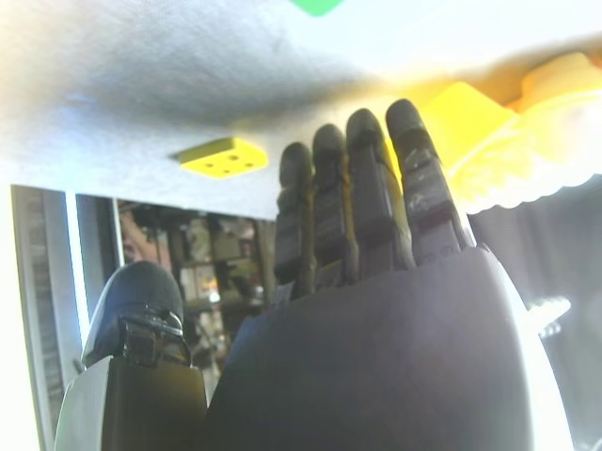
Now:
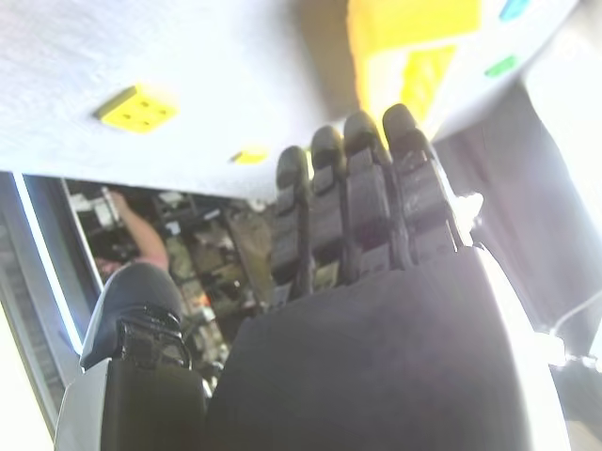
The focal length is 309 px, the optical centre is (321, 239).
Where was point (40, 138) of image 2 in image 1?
[104, 168]
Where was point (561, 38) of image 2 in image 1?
out of view
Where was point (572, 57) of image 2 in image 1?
out of view
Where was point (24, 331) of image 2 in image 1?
[38, 333]
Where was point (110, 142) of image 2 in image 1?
[179, 176]
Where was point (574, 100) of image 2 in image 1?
out of view
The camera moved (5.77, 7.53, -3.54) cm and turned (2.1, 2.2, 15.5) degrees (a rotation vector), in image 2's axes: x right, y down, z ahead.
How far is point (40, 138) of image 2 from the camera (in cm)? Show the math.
Same point in image 1: (104, 168)
Lens distortion: small
Corrected for the turn = (104, 168) rotated by (-2.1, -2.2, -15.5) degrees = (77, 241)
Shift in y = 241 − 138 = 103 px
Pixels from centre = 241 − 239 = 2 px
Depth = (focal length × move down − pixels from centre × move ahead) / shift = (309 × 7.53 − 2 × (-3.54)) / 103 = (2326.77 − (-7.08)) / 103 = 2333.85 / 103 = 22.7 cm
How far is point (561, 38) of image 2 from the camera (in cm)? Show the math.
Same point in image 1: out of view, so can't triangulate
Depth ≈ 44.9 cm
